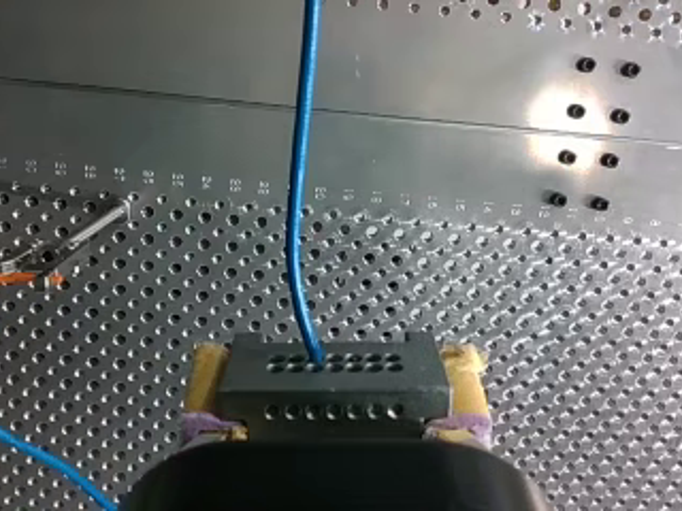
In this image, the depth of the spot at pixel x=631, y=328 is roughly 48.8 cm.
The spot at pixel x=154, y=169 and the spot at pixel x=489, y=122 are 23.1 cm apart.
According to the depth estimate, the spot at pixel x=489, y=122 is 44.1 cm from the camera.
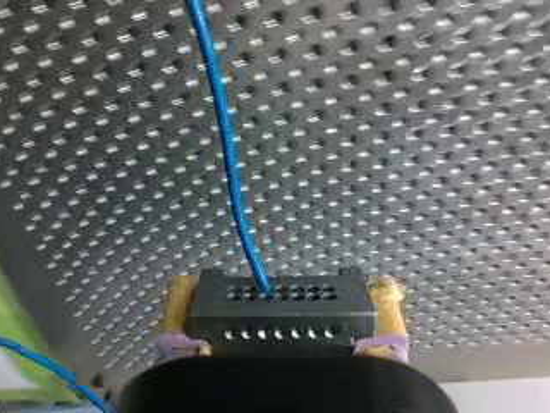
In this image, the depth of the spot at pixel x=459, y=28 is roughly 28.0 cm.
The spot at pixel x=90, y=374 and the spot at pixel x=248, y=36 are 37.3 cm apart.
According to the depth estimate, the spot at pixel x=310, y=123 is 31.7 cm from the camera.
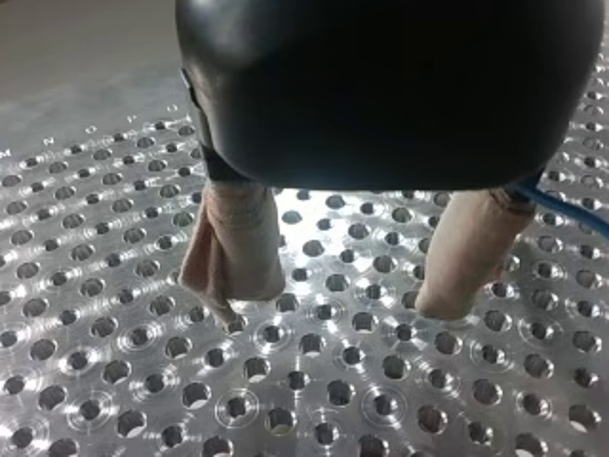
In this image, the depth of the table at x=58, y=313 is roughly 20.7 cm.
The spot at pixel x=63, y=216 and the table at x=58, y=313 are 5.2 cm apart.
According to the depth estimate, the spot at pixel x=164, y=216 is 24.0 cm from the camera.
